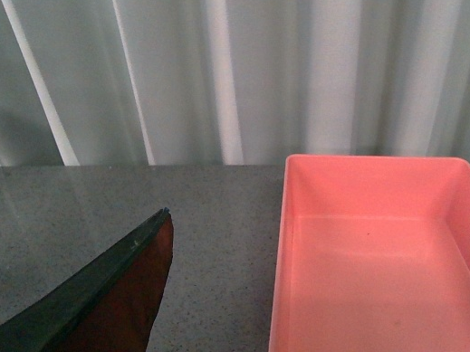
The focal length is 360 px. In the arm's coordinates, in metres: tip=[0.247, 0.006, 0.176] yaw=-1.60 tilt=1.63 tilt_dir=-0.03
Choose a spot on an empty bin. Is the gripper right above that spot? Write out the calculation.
Empty bin: at (388, 280)
Going straight down, the gripper lands: below the picture
Error right in the picture ≈ 0.107 m
Error up in the picture ≈ 0.236 m
Picture right, in the arm's axes = (cos(yaw), sin(yaw)) = (cos(-1.60), sin(-1.60)) = (-0.029, -1.000)
Picture up, in the arm's axes = (-sin(yaw), cos(yaw)) = (1.000, -0.029)
Move = error right × picture right + error up × picture up = 0.107 × (-0.029, -1.000) + 0.236 × (1.000, -0.029) = (0.233, -0.114) m
New position = tip + move = (0.247, 0.006) + (0.233, -0.114) = (0.480, -0.108) m
Length of the move = √(0.233² + (-0.114)²) = 0.259 m
Lined up (within 0.02 m)? 0.259 ≥ 0.02, so no
